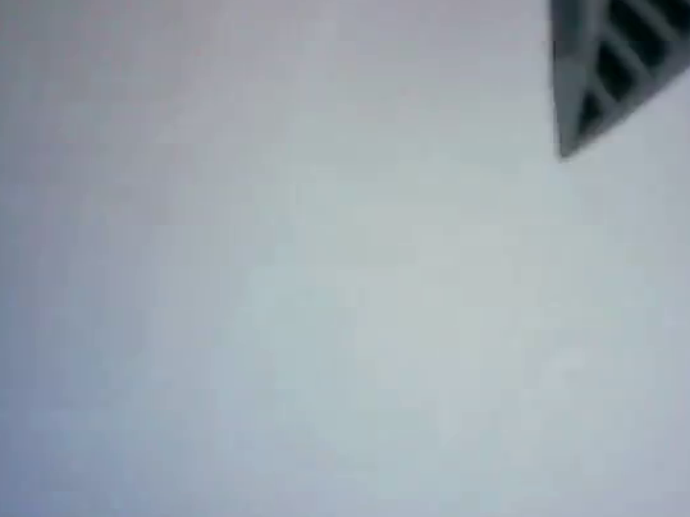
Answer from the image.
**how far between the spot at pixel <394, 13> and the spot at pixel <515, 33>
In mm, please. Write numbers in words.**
Fifty-six millimetres

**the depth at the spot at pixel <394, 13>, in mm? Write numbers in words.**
Two hundred thirty-nine millimetres

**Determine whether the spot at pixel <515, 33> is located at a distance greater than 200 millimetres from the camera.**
Yes

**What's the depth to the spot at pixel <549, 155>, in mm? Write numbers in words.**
Two hundred fifty-one millimetres

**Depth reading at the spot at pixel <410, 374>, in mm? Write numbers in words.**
Two hundred eighteen millimetres

